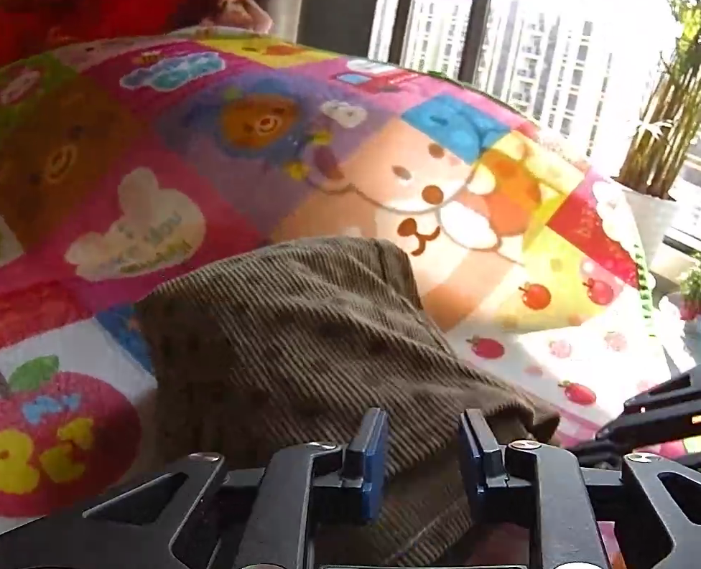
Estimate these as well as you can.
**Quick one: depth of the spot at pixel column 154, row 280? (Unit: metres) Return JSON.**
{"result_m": 0.475}

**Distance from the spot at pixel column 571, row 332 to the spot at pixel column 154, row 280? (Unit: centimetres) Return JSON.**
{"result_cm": 38.5}

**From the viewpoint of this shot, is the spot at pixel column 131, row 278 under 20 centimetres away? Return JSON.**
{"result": false}

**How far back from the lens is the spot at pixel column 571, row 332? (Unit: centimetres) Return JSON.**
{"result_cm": 46.3}

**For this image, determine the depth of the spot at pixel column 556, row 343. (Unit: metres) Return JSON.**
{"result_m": 0.454}

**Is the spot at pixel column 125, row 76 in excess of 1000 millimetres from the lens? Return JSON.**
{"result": false}

